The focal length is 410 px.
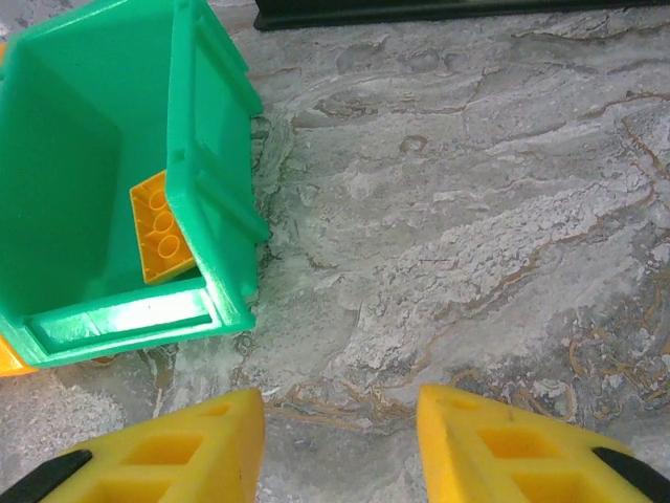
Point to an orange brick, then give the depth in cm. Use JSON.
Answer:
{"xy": [162, 231], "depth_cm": 22.2}

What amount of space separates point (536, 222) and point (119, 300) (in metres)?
0.190

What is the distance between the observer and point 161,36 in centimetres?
22.8

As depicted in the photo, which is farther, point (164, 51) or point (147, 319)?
point (164, 51)

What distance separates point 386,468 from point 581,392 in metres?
0.082

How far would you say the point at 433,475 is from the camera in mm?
82

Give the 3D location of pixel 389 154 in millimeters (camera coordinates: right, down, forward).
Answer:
(29, -52, 220)

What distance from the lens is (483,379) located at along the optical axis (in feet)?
0.548

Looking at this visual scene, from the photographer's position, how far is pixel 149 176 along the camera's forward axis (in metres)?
0.269

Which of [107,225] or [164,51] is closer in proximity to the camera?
[164,51]

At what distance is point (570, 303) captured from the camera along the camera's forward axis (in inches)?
6.58

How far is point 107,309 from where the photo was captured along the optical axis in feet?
0.598

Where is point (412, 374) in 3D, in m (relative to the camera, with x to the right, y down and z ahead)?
(0.033, 0.053, 0.176)

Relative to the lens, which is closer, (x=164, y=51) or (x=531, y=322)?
(x=531, y=322)

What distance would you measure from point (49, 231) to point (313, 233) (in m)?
0.144

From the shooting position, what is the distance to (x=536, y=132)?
0.199 meters

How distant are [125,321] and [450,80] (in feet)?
0.682

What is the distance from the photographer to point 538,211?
0.185 meters
